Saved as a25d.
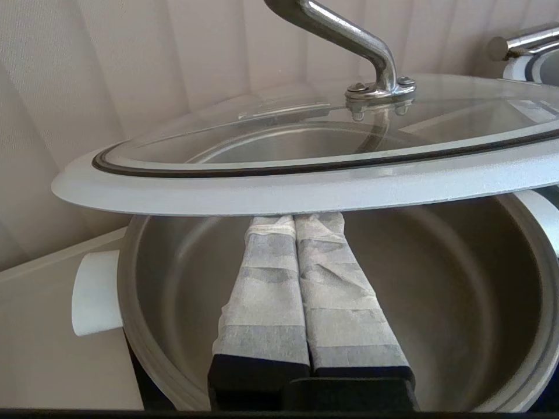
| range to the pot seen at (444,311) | 344 millimetres. |
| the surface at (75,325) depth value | 269 millimetres. |
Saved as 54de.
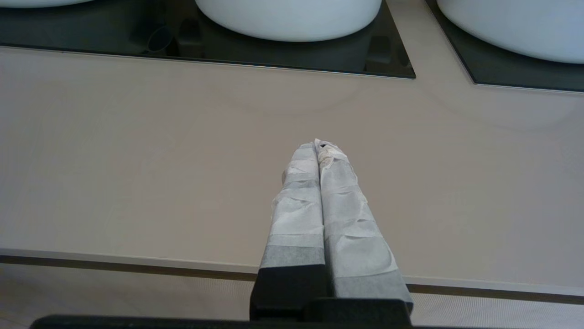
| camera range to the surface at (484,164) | 305 millimetres. |
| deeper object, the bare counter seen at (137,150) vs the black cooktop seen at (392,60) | The black cooktop. |
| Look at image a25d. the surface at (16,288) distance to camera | 390 millimetres. |
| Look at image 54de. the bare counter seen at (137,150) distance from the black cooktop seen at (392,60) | 349 millimetres. |
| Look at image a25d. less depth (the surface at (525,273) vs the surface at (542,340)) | The surface at (542,340). |
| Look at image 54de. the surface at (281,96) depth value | 357 millimetres. |
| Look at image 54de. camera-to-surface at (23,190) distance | 256 millimetres. |
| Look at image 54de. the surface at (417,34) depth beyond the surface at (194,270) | 249 millimetres. |
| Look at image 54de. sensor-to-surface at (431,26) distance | 492 millimetres. |
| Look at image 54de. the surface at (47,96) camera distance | 334 millimetres. |
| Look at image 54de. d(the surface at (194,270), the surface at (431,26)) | 516 millimetres. |
